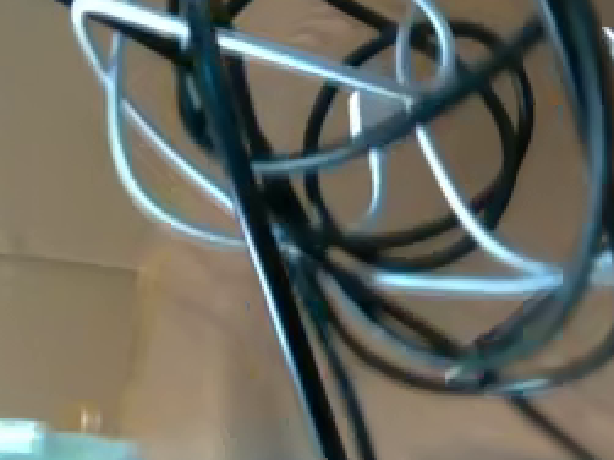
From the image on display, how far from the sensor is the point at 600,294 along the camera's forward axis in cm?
26.8

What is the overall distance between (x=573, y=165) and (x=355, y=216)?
0.612 ft

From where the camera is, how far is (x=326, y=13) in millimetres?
558

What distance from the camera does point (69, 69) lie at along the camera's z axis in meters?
0.947

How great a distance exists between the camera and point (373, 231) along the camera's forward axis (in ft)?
1.436

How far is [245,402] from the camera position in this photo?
0.602m

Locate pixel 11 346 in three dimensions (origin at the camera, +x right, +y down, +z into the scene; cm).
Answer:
(-35.5, 13.9, 96.7)

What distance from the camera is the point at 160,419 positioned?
847 millimetres

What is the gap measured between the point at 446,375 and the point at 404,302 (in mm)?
61

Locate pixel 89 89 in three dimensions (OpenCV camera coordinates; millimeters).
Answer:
(-263, -171, 958)

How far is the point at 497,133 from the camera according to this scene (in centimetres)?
33.8

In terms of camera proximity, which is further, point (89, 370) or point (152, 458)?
point (89, 370)

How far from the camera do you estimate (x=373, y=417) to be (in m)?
0.409

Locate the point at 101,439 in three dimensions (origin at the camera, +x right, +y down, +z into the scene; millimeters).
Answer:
(-259, 263, 1020)

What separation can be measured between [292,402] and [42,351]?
563 mm

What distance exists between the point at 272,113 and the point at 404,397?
0.317 meters

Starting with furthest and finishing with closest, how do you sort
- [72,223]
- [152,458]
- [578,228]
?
1. [72,223]
2. [152,458]
3. [578,228]

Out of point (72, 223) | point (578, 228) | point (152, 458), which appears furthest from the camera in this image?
point (72, 223)

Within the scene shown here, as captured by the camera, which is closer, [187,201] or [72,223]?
[187,201]

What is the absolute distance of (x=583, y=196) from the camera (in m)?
0.283

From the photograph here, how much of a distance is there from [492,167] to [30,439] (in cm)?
82.5

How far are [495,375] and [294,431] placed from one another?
214 mm
